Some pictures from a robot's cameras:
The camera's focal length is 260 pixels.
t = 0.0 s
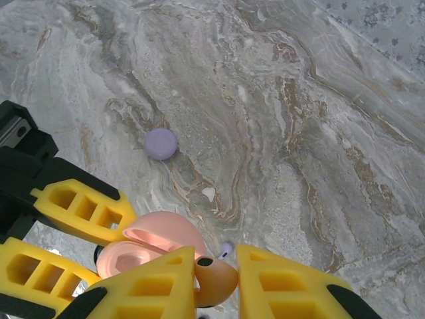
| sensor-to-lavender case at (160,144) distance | 384 millimeters. |
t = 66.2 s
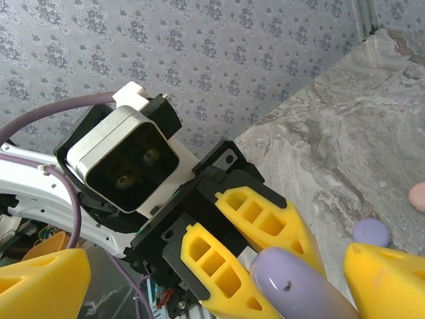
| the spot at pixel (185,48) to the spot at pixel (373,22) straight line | 533 millimeters. |
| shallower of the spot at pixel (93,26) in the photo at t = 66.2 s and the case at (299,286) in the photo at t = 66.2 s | The case at (299,286) in the photo at t = 66.2 s. |
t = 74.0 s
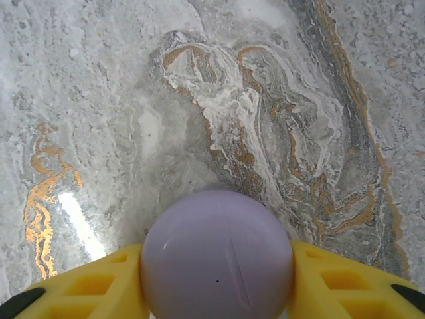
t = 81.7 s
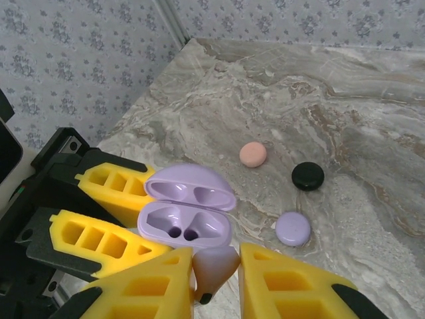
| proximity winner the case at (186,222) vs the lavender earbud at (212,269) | The lavender earbud. |
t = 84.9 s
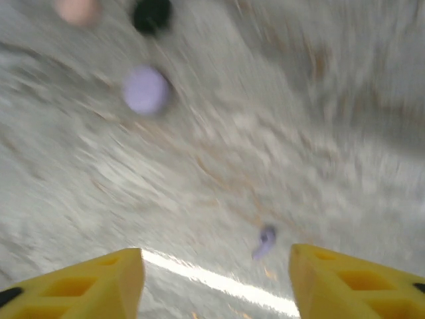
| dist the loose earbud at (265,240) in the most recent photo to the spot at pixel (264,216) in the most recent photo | 23 millimeters. |
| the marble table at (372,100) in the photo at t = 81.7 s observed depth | 455 millimeters. |
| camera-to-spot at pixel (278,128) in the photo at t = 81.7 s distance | 499 millimeters. |
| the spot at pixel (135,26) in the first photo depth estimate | 478 millimeters. |
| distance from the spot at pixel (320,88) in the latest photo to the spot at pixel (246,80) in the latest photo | 71 millimeters. |
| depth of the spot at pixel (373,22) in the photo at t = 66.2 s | 716 millimeters. |
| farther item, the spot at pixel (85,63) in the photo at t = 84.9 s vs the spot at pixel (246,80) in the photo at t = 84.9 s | The spot at pixel (85,63) in the photo at t = 84.9 s. |
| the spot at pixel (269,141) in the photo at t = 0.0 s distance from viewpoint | 412 millimeters. |
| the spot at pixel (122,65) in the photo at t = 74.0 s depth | 94 millimeters. |
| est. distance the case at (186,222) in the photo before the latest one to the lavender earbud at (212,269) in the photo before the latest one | 39 millimeters. |
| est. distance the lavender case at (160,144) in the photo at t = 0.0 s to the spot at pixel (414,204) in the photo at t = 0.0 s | 391 millimeters. |
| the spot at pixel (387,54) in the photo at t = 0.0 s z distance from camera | 481 millimeters. |
